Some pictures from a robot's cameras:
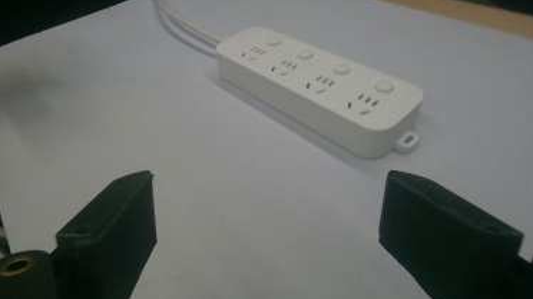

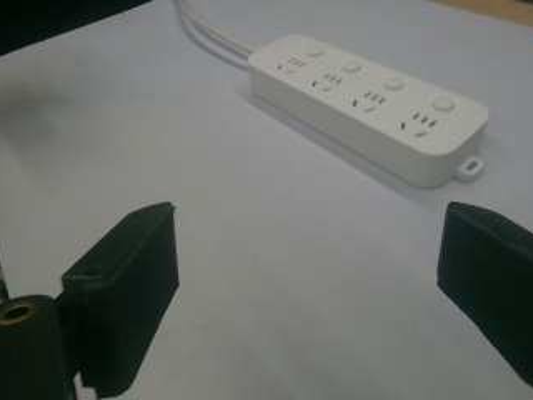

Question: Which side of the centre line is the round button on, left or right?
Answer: Right.

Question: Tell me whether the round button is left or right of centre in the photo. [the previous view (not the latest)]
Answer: Right.

